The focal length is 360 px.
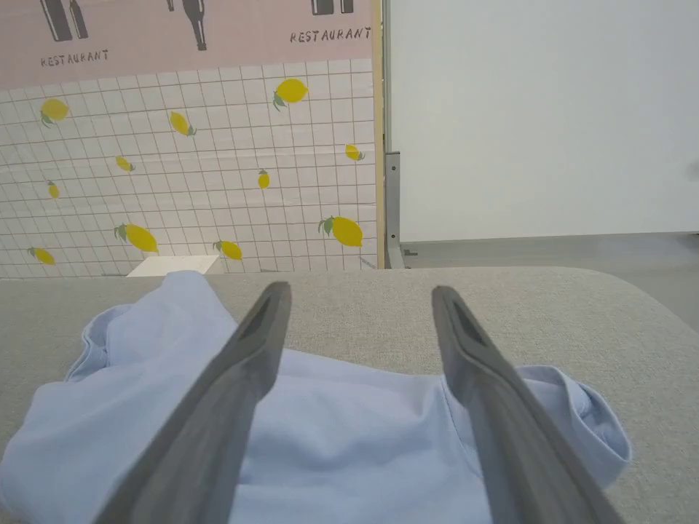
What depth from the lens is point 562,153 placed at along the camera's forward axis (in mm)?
1031

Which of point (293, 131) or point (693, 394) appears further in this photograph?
point (293, 131)

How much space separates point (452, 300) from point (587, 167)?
1202 millimetres

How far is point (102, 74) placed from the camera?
80.5 centimetres

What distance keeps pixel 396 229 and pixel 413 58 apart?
19.01 inches

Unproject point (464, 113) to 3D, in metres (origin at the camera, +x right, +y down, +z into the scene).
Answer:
(0.323, -0.412, 0.991)

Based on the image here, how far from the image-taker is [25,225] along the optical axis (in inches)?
39.69

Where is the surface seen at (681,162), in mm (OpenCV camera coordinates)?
(981, -294, 1024)

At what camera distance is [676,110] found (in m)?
0.955

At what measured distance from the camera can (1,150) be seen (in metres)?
0.898

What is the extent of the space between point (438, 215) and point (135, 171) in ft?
2.865

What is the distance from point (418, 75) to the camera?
0.948 metres

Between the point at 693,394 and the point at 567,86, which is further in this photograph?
the point at 567,86

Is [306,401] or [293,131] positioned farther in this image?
[293,131]

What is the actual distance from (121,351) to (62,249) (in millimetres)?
988

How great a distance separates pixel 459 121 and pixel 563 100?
279 mm

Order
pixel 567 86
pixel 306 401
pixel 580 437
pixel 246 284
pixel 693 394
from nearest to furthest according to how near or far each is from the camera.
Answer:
pixel 580 437 < pixel 306 401 < pixel 693 394 < pixel 246 284 < pixel 567 86

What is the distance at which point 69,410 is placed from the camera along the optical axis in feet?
0.739

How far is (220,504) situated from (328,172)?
0.883 m

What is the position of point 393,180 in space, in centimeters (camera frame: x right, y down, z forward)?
(13.4, -24.4, 106.9)

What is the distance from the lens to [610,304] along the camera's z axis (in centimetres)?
40.1

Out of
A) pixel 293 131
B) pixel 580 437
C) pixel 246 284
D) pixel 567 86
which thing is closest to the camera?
pixel 580 437

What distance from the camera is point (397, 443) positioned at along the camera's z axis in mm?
238
